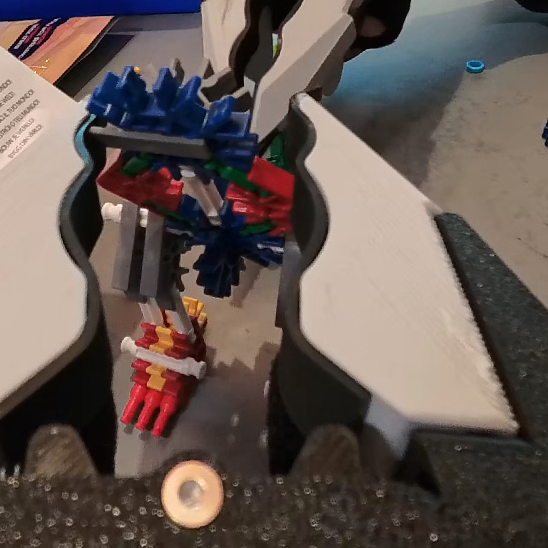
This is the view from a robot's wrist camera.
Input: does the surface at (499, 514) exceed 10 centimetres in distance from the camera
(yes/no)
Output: No.
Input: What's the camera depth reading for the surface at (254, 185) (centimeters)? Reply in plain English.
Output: Depth: 12.4 centimetres.
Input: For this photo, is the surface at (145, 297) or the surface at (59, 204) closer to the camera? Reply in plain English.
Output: I'd say the surface at (59, 204).
